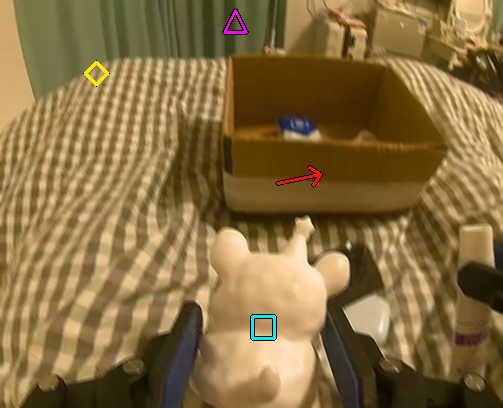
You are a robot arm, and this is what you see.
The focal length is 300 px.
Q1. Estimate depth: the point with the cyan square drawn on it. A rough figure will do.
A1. Estimated at 9cm.

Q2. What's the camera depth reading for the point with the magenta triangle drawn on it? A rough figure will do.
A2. Looks like 191cm.

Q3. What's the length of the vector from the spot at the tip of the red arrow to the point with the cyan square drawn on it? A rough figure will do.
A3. Roughly 19cm.

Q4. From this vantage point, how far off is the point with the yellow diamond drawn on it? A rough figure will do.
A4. It's about 39cm away.

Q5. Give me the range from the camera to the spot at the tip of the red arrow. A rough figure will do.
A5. The spot at the tip of the red arrow sits about 25cm away.

